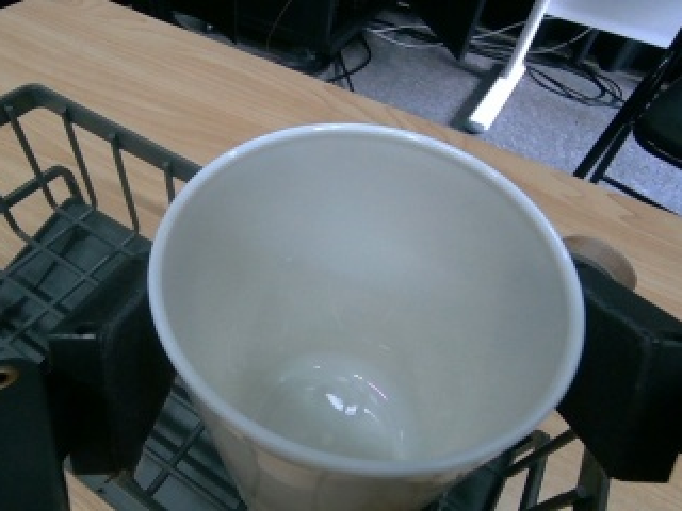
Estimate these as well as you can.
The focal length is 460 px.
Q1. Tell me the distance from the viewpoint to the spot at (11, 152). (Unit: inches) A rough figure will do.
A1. That's 12 inches.

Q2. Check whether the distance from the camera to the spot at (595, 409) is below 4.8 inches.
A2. yes

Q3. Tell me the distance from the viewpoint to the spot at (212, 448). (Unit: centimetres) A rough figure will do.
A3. Roughly 17 centimetres from the viewpoint.

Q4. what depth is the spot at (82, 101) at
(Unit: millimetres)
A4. Roughly 340 millimetres from the viewpoint.

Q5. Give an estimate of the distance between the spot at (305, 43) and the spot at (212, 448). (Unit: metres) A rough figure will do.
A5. Approximately 1.49 metres.

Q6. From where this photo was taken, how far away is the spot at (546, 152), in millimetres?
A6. Looks like 1431 millimetres.

